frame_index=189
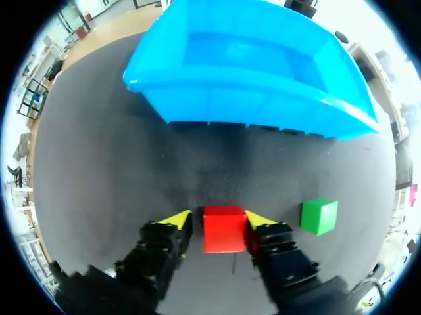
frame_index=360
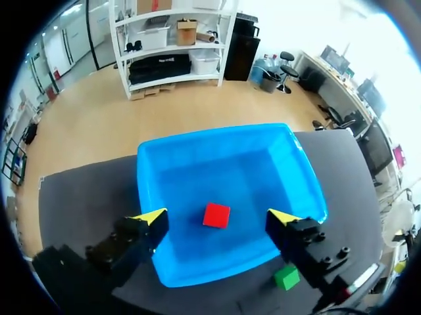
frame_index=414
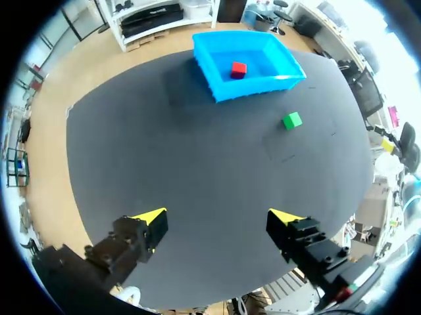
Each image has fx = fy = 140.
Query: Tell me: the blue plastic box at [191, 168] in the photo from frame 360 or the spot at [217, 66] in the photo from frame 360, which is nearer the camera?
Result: The blue plastic box at [191, 168] in the photo from frame 360
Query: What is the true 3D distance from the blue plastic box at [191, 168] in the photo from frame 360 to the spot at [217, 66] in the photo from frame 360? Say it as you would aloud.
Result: One hundred fifty-four centimetres
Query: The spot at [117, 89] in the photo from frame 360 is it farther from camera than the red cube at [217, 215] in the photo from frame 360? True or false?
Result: True
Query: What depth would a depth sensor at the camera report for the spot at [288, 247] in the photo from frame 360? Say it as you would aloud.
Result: Seven centimetres
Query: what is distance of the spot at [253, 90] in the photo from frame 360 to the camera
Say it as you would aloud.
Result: One hundred sixty centimetres
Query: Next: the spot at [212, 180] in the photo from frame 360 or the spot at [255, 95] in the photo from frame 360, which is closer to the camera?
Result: The spot at [212, 180] in the photo from frame 360
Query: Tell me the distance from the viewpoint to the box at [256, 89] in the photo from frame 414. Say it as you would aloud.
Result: Twenty-five centimetres
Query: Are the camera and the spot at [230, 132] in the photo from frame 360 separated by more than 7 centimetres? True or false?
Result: True
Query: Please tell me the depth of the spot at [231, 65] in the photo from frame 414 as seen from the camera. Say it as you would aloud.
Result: Twenty-eight centimetres
